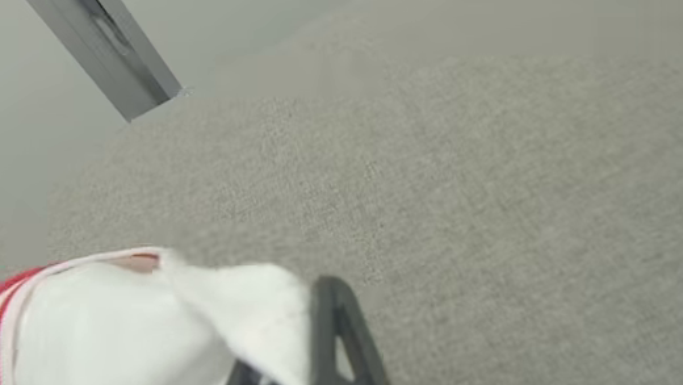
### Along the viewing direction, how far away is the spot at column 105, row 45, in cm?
61.4

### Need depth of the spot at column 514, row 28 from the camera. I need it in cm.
25.3

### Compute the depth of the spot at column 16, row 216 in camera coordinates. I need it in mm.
331

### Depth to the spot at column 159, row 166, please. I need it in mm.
297

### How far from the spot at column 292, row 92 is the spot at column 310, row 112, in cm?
2.6

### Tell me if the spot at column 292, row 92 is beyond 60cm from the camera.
no

